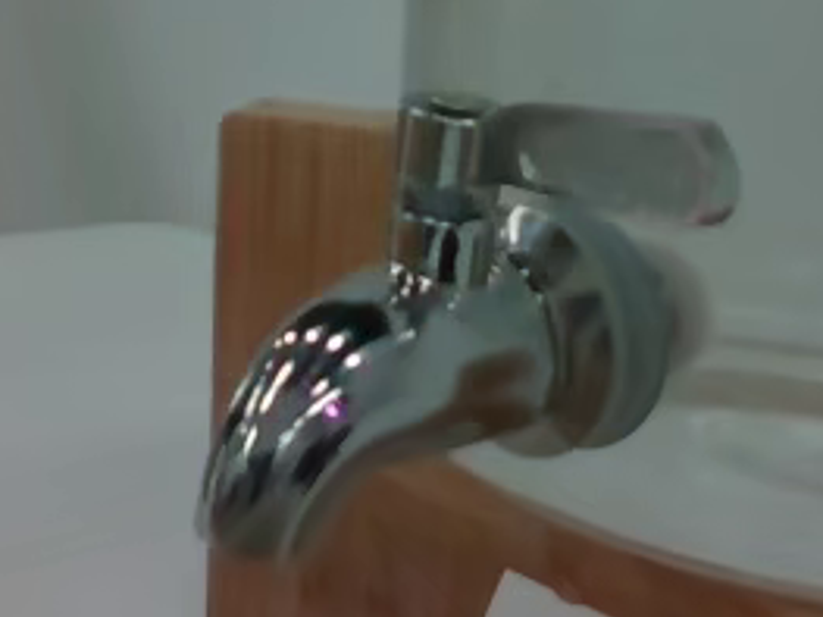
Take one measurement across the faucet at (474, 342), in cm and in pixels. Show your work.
Actual span ≈ 4.2 cm
Edge pixels: (357, 273), (628, 434)
Apparent span = √((628 − 357)² + (434 − 273)²) = 315 px
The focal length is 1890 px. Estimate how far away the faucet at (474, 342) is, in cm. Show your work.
Depth = focal length × actual span ÷ apparent span = 1890 × 4.2 ÷ 315 = 25.2 cm
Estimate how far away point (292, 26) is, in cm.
72.1
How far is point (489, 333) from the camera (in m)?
0.235
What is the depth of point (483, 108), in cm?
22.9
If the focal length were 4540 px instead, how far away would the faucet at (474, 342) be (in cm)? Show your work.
Depth = focal length × actual span ÷ apparent span = 4540 × 4.2 ÷ 315 = 60.5 cm
